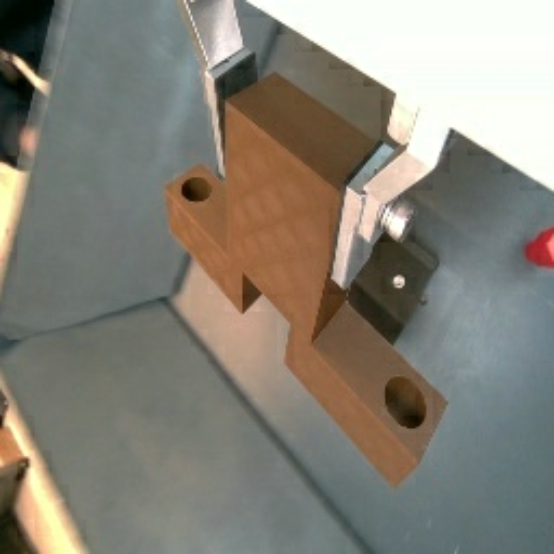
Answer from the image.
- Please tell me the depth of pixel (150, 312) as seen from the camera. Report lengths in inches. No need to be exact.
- 19 inches.
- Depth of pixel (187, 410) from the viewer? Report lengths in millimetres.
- 423 millimetres from the camera.
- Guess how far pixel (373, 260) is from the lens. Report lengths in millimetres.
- Somewhere near 351 millimetres.
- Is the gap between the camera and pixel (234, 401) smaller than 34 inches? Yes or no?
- yes
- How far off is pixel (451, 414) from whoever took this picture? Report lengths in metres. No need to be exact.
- 0.32 metres.
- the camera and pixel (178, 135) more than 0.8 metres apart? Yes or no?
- no
